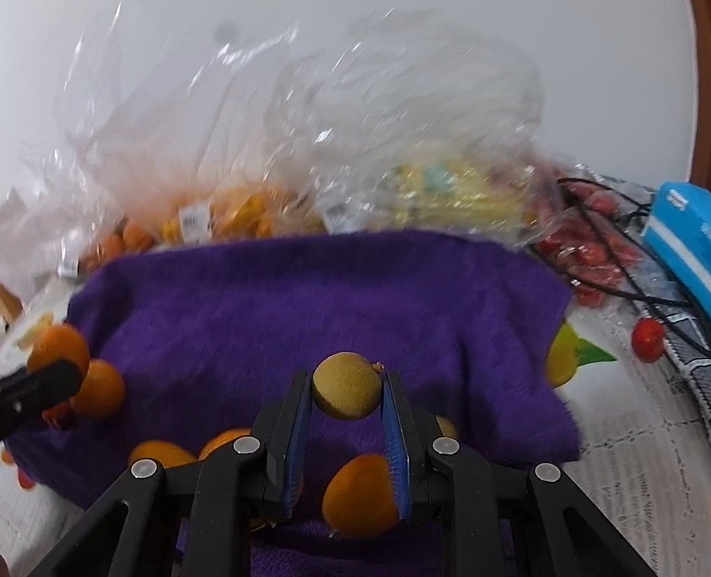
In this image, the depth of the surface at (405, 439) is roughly 8.3 centimeters.
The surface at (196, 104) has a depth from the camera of 20.1 centimeters.
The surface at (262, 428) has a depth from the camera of 8.4 centimeters.
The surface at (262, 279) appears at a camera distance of 25.3 centimeters.
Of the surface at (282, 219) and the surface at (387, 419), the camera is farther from the surface at (282, 219).
